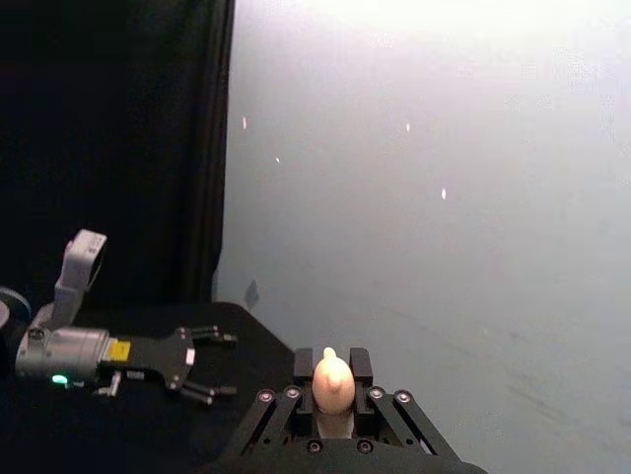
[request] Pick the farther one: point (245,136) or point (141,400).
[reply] Point (245,136)
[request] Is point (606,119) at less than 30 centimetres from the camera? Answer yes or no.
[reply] No
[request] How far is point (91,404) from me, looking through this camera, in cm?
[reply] ~53.9 centimetres
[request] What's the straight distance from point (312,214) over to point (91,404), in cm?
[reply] ~45.9 centimetres
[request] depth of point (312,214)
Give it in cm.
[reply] ~73.6 centimetres
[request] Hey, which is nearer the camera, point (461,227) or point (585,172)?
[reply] Point (585,172)
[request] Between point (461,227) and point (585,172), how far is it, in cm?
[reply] ~14.3 centimetres
